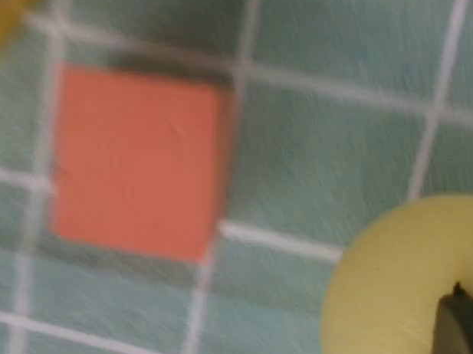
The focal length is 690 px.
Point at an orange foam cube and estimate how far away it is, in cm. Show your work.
Location: (142, 122)
Edges: (128, 251), (151, 75)
Size in pixels = sqrt((151 - 128)^2 + (251 - 75)^2) = 177 px
Actual size: about 3.9 cm
Distance = focal length * actual size / size in pixels = 690 * 3.9 / 177 = 15.2 cm
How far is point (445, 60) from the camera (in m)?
0.171
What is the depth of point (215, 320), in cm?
19.1
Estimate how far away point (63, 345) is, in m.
0.199
